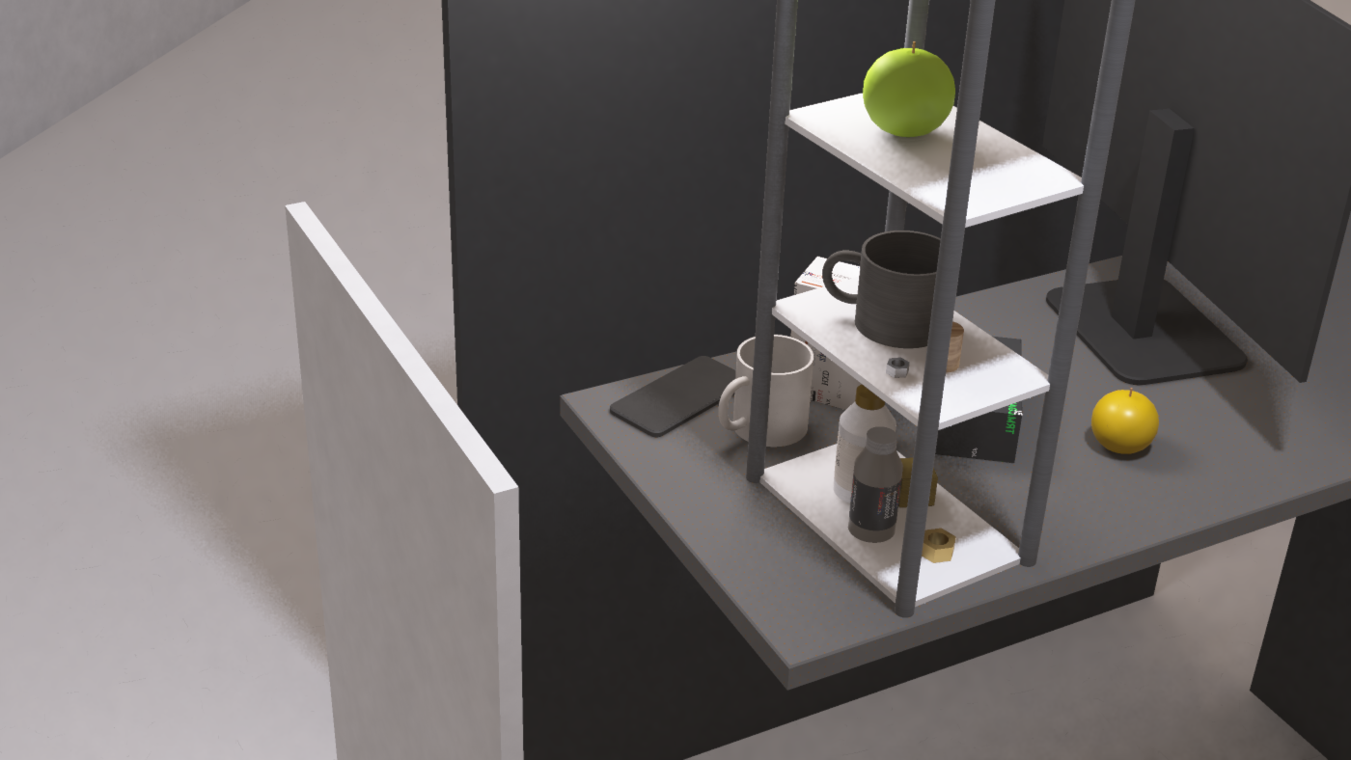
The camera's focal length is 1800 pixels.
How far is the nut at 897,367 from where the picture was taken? approx. 1.67 m
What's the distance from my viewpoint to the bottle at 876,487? approx. 1.76 m
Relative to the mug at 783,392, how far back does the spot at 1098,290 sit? approx. 0.33 m
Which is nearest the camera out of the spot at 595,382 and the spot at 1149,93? the spot at 1149,93
